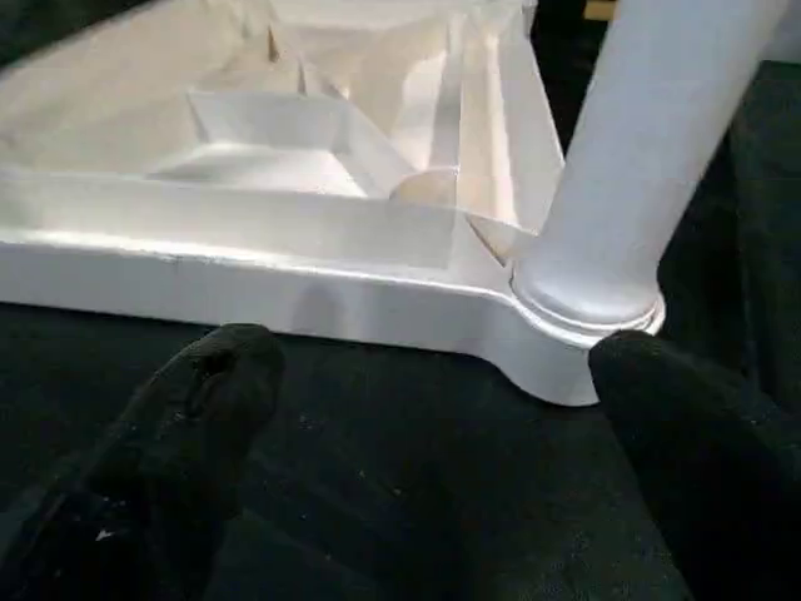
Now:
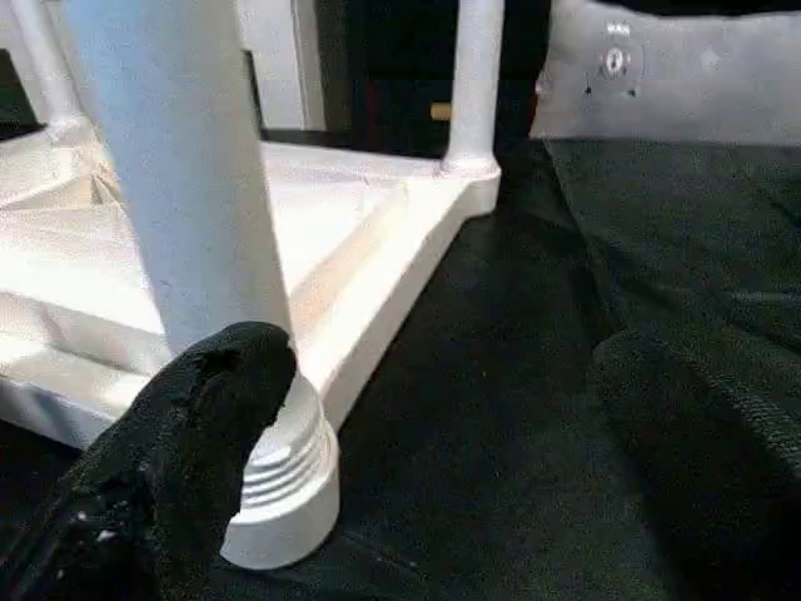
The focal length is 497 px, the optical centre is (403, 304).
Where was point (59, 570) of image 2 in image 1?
on the gripper
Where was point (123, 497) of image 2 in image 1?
on the gripper
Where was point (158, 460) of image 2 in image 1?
on the gripper
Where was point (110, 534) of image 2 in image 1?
on the gripper
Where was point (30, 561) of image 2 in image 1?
on the gripper
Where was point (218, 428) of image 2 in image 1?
on the gripper
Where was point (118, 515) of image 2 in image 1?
on the gripper
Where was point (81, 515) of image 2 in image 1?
on the gripper
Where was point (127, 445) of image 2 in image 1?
on the gripper
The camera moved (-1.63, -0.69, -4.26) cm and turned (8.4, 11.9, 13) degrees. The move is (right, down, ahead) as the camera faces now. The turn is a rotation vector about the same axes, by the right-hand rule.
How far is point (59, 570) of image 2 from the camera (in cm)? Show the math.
Same point in image 1: it moves with the camera, so can't triangulate
Depth ≈ 5.3 cm
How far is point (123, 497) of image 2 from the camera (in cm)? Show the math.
Same point in image 1: it moves with the camera, so can't triangulate
Depth ≈ 6.0 cm
